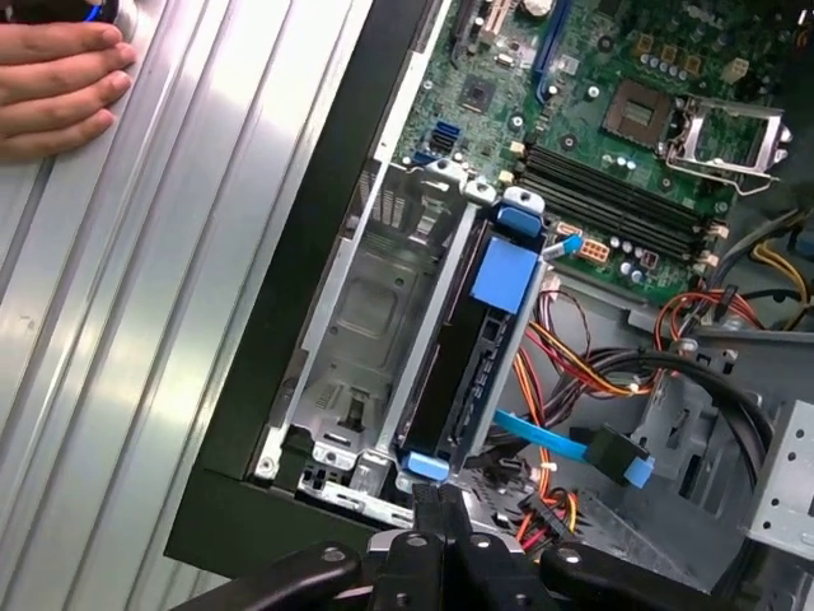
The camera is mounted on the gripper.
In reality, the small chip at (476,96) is 0.022m wide.
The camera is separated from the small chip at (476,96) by 0.342m.
